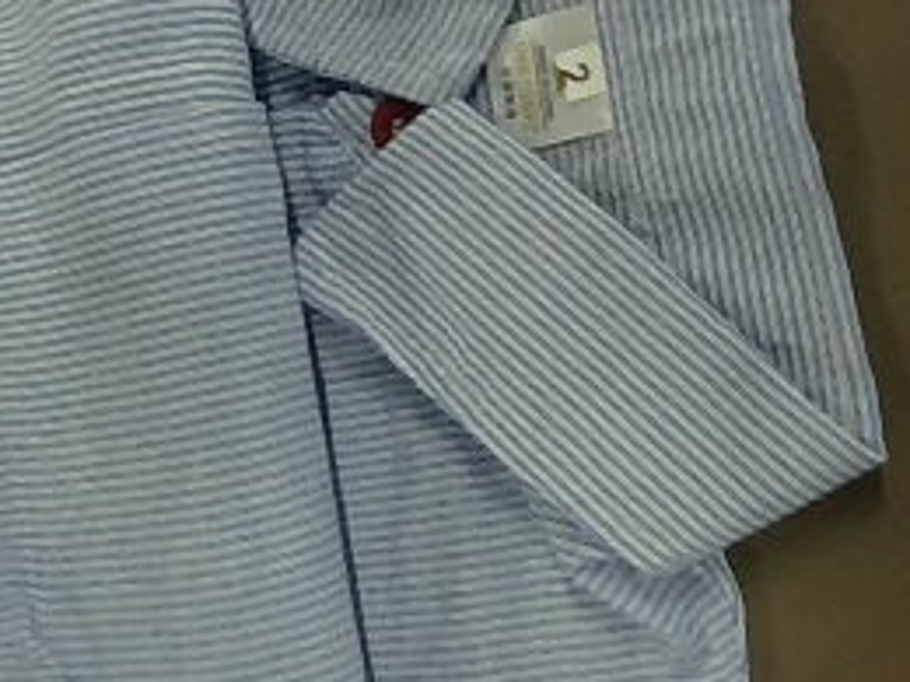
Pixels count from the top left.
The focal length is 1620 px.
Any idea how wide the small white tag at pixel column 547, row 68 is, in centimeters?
2.4
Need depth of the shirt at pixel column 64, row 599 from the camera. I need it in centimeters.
32.8
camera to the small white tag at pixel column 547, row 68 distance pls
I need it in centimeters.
31.9
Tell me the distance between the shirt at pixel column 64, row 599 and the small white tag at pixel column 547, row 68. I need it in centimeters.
14.5
